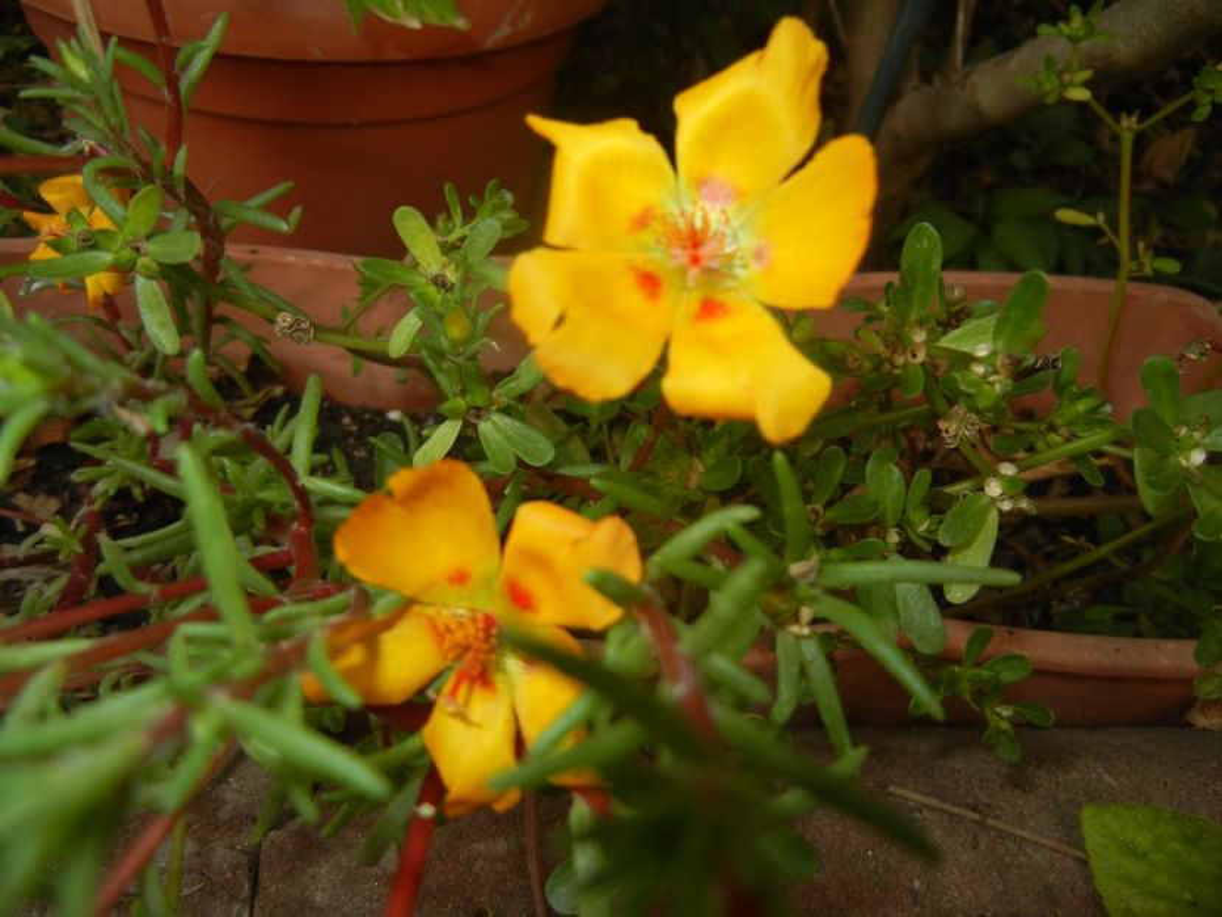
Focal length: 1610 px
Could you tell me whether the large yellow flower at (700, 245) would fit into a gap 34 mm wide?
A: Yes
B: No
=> B
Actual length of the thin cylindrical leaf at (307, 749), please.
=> 21 mm
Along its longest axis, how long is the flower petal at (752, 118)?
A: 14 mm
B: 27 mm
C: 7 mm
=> B
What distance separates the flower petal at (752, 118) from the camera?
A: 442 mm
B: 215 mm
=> B
